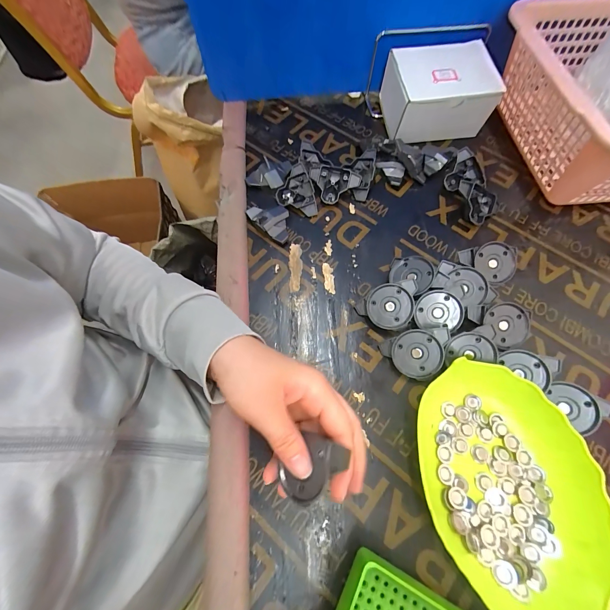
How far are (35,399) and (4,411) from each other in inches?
0.51

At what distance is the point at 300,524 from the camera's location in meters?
0.221

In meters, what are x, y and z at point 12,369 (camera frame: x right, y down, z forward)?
(-0.174, 0.038, 0.171)

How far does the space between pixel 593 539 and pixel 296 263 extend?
316 mm

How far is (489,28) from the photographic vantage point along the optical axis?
350 millimetres

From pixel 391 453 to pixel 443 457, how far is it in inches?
1.62

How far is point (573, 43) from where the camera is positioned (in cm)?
36.6

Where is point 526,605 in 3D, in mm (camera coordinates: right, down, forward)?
(148, 200, 191)

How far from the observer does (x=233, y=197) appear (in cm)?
33.9

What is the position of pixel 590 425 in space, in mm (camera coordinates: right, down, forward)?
(225, 95, 226)

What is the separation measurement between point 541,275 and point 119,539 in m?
0.483

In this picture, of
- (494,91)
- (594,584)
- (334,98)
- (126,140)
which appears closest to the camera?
(594,584)

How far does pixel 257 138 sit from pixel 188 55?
61.3 centimetres

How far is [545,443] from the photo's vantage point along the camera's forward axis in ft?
0.749

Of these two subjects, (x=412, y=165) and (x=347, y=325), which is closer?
(x=347, y=325)

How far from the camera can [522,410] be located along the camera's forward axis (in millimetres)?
238

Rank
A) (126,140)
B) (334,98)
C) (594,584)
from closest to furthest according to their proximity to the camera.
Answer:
(594,584), (334,98), (126,140)

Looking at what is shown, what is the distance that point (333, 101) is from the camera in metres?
0.418

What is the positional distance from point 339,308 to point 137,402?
23.1cm

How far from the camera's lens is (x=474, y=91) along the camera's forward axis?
32.1 cm

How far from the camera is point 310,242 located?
1.063 ft

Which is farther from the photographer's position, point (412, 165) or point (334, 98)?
point (334, 98)

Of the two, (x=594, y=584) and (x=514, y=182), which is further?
(x=514, y=182)
